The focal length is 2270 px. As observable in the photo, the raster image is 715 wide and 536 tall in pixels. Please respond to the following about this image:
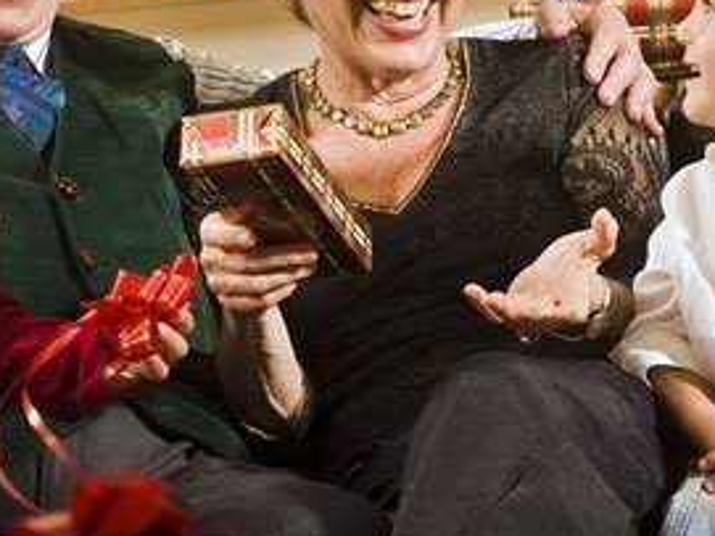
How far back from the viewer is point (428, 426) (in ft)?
5.81

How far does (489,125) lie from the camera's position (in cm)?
220

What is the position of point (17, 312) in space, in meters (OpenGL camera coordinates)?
(-0.30, -0.04, -1.99)

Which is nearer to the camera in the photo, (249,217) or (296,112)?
(249,217)

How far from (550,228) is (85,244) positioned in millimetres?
442

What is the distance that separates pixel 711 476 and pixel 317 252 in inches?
15.9

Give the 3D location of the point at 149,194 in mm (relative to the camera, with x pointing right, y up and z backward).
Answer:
(-200, 71, -2171)

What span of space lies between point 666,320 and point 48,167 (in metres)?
0.60

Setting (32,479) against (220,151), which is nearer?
(220,151)

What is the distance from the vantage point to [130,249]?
2132mm

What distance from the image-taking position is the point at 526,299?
198 cm

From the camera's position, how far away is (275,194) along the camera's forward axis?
176cm

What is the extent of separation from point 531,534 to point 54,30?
0.92 m

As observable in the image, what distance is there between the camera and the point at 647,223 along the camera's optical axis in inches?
88.2

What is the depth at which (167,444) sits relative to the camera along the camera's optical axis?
2.04 metres

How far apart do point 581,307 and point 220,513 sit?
0.38 metres

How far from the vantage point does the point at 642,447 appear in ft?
6.29

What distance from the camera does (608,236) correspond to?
6.48 ft

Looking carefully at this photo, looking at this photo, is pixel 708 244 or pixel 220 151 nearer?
pixel 220 151

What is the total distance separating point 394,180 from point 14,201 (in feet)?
1.21

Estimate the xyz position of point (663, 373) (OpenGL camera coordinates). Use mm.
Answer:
(281, -97, -2099)
